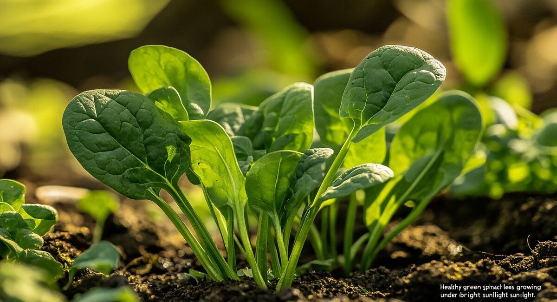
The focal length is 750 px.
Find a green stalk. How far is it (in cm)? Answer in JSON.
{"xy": [312, 214], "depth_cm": 31.4}
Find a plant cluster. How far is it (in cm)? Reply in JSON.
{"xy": [276, 152], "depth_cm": 30.0}
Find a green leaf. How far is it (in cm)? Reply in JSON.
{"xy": [126, 141], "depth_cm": 31.2}
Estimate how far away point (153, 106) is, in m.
0.31
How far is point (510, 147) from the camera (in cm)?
41.4
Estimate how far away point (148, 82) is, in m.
0.34
